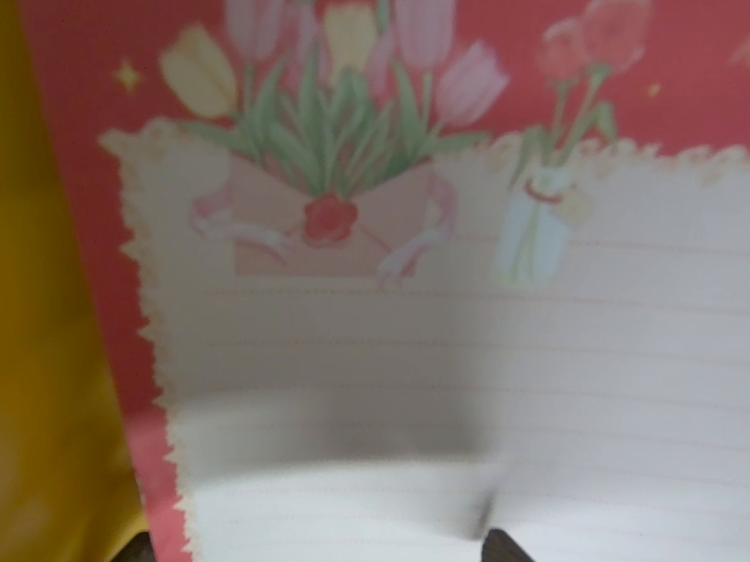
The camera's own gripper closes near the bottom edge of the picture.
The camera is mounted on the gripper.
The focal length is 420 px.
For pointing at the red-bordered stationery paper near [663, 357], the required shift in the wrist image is up.
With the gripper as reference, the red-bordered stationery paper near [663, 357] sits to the right.
